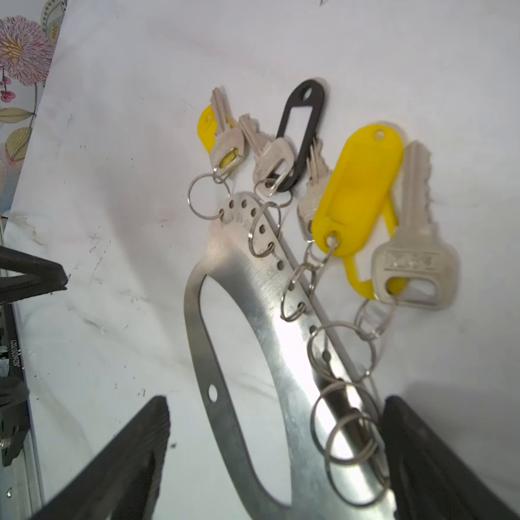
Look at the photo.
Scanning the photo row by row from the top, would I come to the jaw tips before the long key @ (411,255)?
no
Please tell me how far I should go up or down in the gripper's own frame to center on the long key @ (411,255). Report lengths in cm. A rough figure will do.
up 4 centimetres
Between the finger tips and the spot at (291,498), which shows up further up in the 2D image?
the finger tips
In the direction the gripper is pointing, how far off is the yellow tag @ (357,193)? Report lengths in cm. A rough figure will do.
5 centimetres
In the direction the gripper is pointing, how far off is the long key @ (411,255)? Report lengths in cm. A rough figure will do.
3 centimetres
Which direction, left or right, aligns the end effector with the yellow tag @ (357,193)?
right
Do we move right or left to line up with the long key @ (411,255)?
right
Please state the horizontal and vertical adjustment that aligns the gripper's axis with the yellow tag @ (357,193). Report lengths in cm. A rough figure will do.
right 3 centimetres; up 5 centimetres
